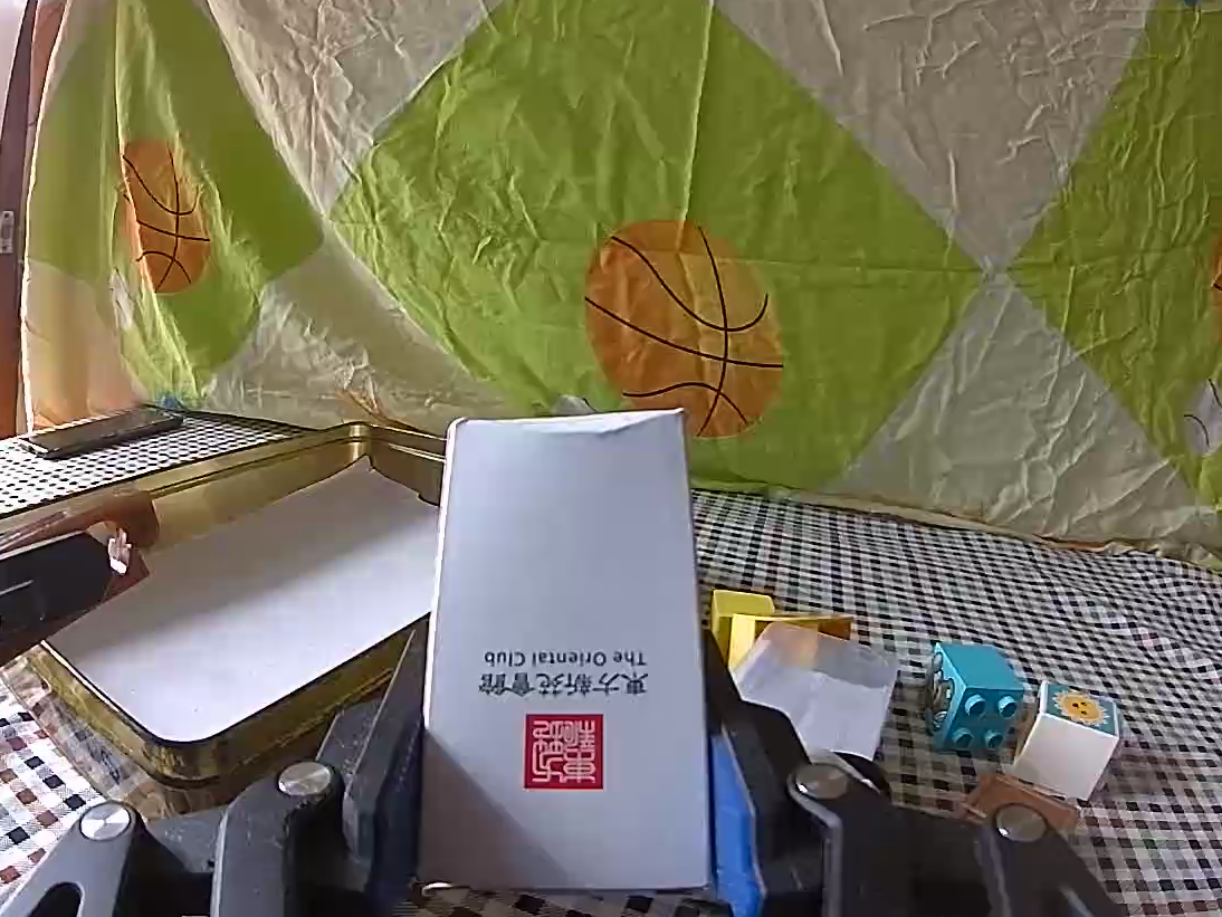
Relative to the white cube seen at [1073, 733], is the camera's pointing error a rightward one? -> no
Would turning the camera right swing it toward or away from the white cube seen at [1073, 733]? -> toward
